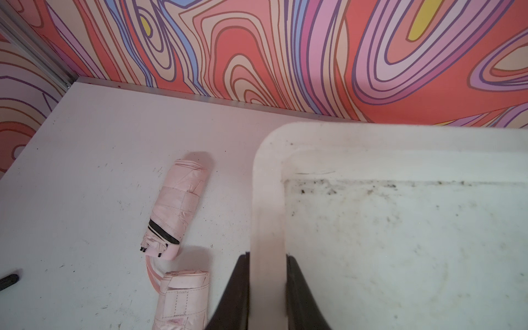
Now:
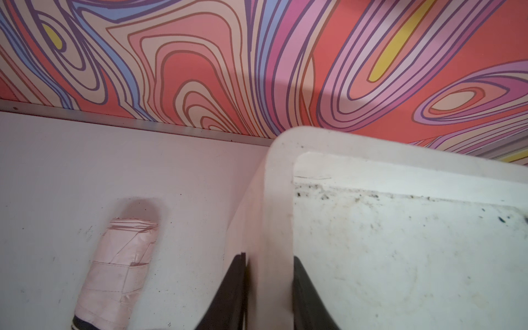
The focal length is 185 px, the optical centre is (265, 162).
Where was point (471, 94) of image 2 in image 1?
out of view
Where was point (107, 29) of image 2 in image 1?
[179, 14]
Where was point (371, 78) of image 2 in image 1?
[411, 37]
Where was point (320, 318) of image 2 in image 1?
on the gripper
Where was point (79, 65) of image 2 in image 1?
[159, 48]
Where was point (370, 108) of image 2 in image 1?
[413, 73]
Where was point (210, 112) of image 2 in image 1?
[252, 85]
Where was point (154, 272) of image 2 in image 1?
[203, 206]
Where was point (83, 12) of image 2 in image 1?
[165, 3]
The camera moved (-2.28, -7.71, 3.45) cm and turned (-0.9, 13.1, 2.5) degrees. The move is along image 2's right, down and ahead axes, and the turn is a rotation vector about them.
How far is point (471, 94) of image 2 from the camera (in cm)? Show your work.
In image 1: out of view, so can't triangulate
Depth by eye ≈ 35.7 cm
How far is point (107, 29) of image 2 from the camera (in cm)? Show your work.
In image 1: (179, 14)
Lens distortion: small, but non-square pixels can throw off triangulation
Depth by eye ≈ 24.7 cm
